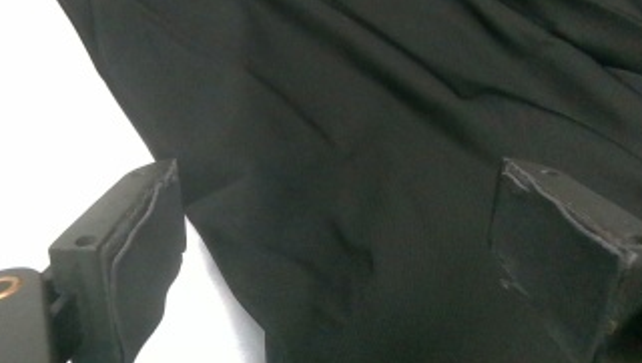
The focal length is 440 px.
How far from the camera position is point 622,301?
6.8 cm

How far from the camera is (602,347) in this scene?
7.1 cm

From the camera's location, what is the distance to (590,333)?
7.2 cm

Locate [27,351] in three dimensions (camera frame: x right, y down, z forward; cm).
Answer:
(-3.4, 2.0, 4.8)

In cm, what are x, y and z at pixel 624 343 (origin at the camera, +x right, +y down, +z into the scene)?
(4.7, 2.5, 7.1)

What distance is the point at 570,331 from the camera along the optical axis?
0.254 ft

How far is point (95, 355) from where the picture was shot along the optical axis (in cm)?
6.6

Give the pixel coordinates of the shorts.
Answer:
[392,119]

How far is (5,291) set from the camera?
0.06m

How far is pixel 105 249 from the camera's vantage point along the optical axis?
62 mm

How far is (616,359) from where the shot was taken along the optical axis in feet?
0.24
